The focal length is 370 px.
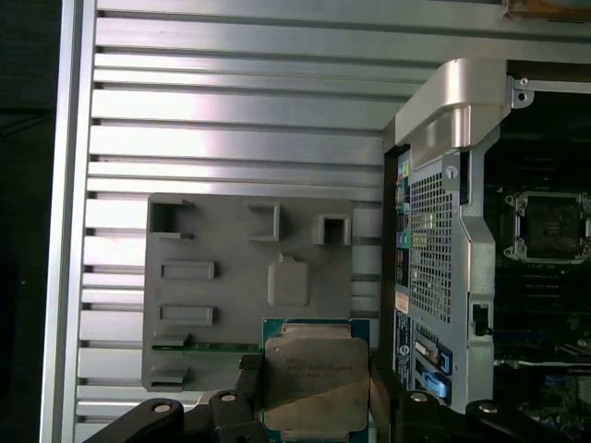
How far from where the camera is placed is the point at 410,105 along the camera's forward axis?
0.305 metres

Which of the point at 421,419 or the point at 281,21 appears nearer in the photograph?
the point at 421,419

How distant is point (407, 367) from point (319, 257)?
145mm

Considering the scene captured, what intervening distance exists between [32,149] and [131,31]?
1082mm

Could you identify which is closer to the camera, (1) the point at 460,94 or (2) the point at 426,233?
(1) the point at 460,94

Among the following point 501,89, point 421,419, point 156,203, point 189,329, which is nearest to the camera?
point 421,419

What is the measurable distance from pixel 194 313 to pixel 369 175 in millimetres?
237

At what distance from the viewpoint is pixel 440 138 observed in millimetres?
273

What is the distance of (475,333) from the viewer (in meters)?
0.229

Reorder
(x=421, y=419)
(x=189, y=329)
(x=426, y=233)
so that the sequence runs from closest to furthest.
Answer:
1. (x=421, y=419)
2. (x=426, y=233)
3. (x=189, y=329)

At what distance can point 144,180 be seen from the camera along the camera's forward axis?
396 millimetres

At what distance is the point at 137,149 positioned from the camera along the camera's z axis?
0.396 m

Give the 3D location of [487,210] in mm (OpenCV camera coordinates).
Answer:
(203, -15, 382)

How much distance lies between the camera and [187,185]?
0.397m

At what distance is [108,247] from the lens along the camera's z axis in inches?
15.45

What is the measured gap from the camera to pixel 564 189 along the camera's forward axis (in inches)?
15.15

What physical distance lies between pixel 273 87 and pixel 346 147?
0.104 metres

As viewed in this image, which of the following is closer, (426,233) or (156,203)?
(426,233)

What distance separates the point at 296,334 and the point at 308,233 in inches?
9.45

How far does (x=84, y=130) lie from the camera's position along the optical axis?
1.294 ft

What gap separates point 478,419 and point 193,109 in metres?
0.384

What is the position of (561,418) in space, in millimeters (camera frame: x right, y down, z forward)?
(283, 204, 382)

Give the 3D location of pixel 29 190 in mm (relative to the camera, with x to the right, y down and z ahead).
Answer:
(-892, -117, 1222)
